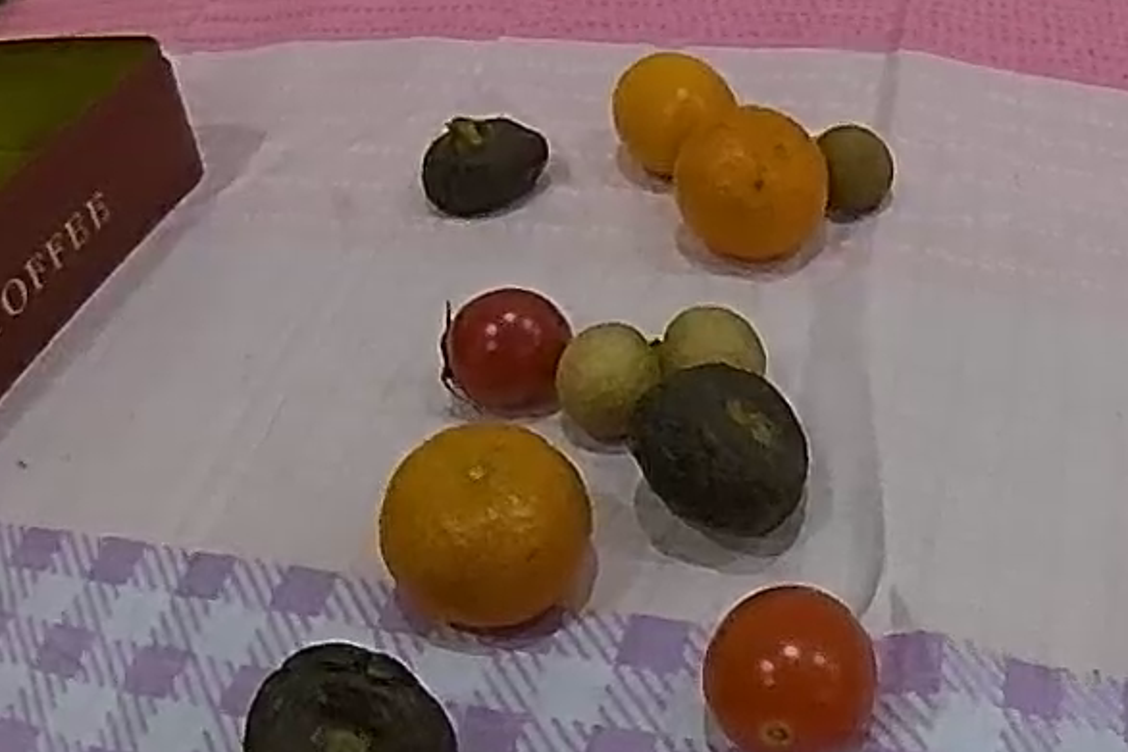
Operator: From which side of the photo should a sideways-moving cover start so that the dark fruit at x=341, y=741 stays visible longer than the red tomato at x=792, y=679, left or right?
Robot: right
Operator: If the dark fruit at x=341, y=741 is towed to the right on screen, is it being pulled toward the red tomato at x=792, y=679?
Robot: yes
